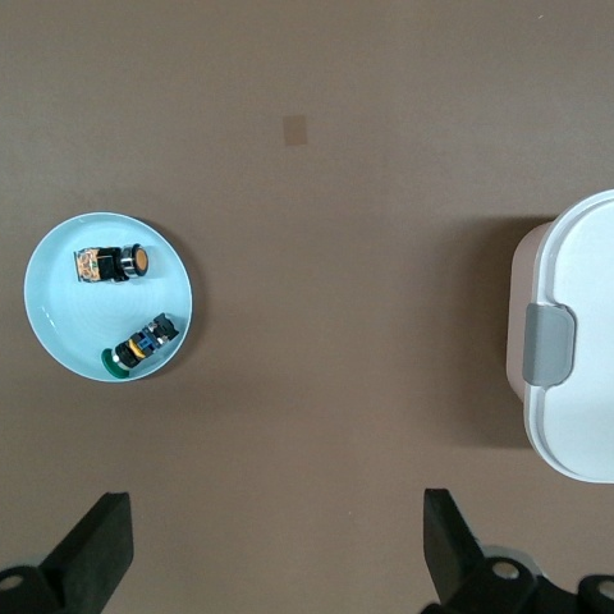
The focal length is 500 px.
- Looking at the picture, what's the actual width of the light blue plate in meters? Roughly is fine.
= 0.18
- Tell me the distance from the camera to the light blue plate. Report lengths in meters. Roughly is fine.
= 0.56
